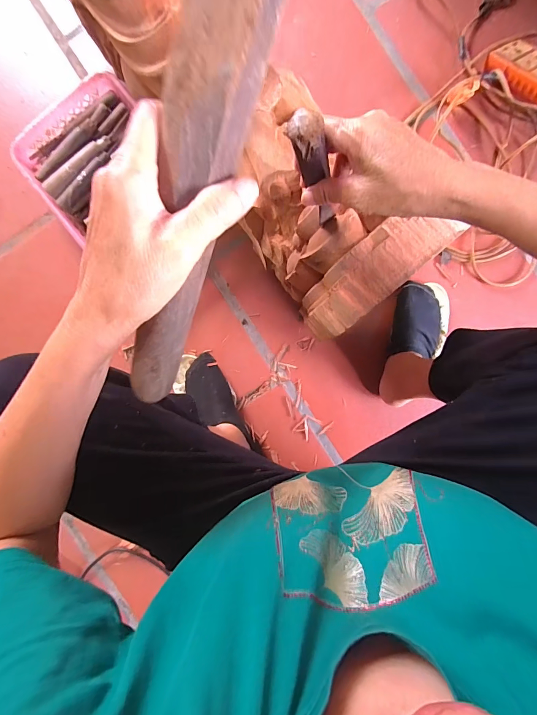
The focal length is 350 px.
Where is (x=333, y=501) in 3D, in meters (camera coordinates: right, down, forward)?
(0.059, 0.129, 0.315)

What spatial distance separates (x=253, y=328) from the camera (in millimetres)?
688

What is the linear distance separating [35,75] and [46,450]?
0.826 m

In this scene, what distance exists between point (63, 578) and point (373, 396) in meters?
0.560

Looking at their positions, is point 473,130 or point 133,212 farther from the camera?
point 473,130

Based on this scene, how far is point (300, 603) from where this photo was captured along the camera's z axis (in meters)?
0.220

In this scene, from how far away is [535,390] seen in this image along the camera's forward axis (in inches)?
11.06

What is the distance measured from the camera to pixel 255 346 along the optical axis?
0.688 metres

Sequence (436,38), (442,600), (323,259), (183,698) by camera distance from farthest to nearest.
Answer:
(436,38) > (323,259) > (442,600) > (183,698)

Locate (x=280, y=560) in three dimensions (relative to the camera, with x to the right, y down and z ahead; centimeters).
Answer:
(0.8, 14.0, 24.2)

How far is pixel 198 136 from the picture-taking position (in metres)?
0.186

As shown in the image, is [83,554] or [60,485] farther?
[83,554]

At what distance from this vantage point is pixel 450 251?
65.6 cm

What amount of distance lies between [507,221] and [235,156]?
7.56 inches

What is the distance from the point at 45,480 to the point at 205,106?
263 mm

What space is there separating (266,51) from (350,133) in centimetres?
10.8

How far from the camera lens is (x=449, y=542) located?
0.749 ft

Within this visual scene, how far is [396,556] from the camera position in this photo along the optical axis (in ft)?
0.814

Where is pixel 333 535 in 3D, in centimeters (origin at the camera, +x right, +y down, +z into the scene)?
(5.2, 14.1, 27.9)

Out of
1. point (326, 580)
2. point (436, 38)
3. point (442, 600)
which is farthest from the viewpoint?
point (436, 38)

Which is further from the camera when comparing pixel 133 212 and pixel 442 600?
pixel 442 600

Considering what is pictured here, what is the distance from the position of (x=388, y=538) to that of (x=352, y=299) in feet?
0.780

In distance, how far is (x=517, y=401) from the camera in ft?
0.967
